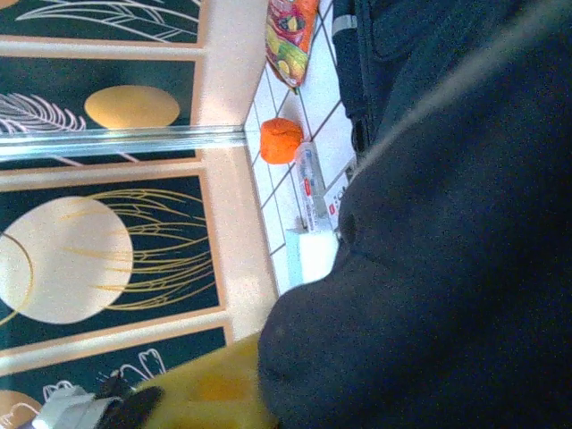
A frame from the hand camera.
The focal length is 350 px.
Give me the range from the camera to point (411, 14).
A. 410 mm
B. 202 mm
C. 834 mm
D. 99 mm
B

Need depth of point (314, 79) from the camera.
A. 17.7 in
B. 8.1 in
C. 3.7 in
A

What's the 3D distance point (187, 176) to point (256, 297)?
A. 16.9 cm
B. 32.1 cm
B

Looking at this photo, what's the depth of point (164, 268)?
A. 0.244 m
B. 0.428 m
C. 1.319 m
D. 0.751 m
D

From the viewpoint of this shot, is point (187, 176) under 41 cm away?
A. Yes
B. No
B

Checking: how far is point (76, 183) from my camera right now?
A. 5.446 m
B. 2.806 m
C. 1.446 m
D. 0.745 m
D

